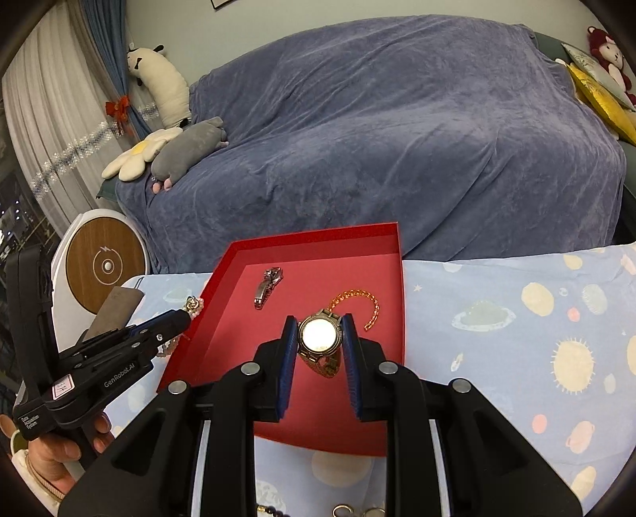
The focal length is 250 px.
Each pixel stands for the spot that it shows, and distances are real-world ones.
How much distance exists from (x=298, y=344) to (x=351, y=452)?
0.135 m

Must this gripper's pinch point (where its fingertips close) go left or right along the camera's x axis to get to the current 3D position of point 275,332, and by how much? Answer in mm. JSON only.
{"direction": "left", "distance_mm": 51}

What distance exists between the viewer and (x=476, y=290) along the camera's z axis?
22.8cm

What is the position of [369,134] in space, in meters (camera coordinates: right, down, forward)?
(0.150, -0.361, 0.637)

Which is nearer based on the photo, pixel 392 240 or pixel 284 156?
pixel 392 240

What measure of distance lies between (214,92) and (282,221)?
1028 mm

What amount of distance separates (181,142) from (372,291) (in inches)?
43.32

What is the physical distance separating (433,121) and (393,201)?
0.294 meters

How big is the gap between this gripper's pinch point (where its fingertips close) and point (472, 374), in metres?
0.159

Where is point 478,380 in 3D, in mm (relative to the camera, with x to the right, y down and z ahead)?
(143, 109, 164)

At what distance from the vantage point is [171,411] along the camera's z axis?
53 mm

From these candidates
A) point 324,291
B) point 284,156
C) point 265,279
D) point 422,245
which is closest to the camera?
point 324,291

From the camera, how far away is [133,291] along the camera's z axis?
0.407 meters

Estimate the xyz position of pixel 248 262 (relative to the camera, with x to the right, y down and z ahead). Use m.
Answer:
(-0.108, 0.006, 0.371)

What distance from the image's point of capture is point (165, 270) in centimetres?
107.6

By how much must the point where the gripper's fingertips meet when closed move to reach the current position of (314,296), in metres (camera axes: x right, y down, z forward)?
(-0.006, 0.009, 0.167)

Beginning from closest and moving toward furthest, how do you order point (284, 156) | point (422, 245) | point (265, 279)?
point (265, 279) → point (422, 245) → point (284, 156)

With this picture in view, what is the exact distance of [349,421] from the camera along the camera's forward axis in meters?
0.178

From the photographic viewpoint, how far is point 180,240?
0.955 metres

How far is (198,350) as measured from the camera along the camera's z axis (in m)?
0.263

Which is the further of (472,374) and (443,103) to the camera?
(443,103)

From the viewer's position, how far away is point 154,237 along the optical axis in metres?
0.982

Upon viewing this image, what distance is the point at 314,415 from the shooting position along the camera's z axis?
0.191 m

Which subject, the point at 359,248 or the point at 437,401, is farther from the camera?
the point at 359,248

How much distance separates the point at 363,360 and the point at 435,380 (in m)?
0.147

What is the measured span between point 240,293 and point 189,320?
14.9 cm

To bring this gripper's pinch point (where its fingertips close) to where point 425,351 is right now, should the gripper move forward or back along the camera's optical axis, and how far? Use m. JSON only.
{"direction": "forward", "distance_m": 0.074}
